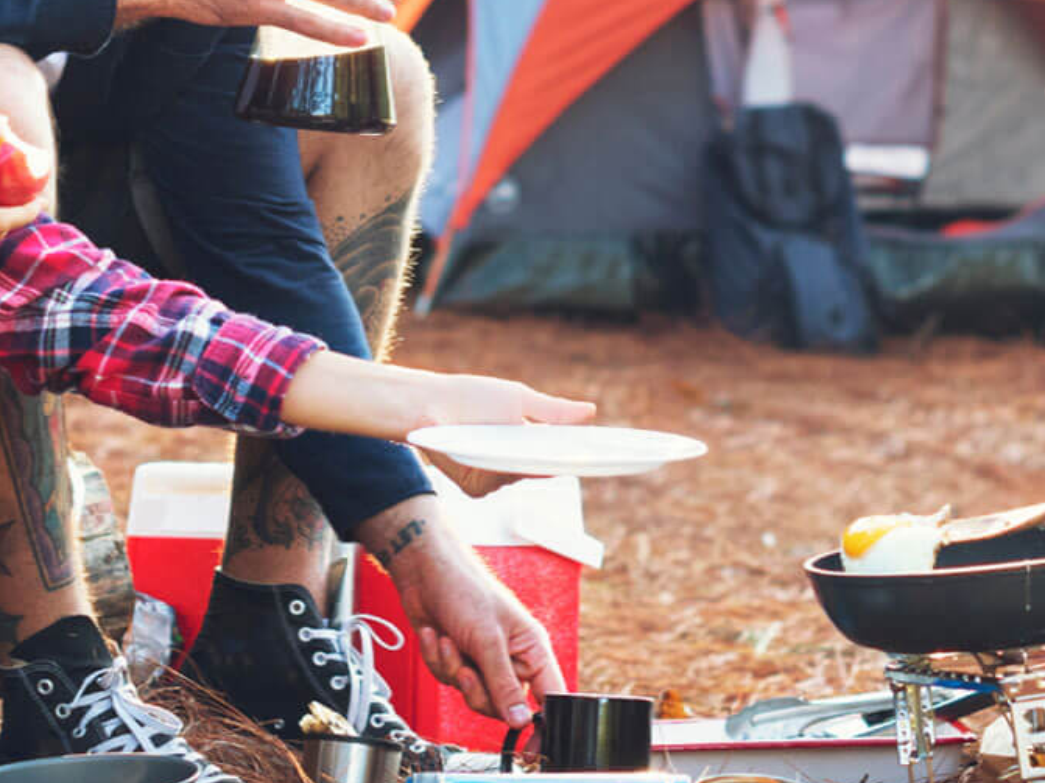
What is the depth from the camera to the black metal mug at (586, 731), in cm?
233.4
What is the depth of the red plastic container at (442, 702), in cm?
283.2
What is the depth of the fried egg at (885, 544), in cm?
201.2
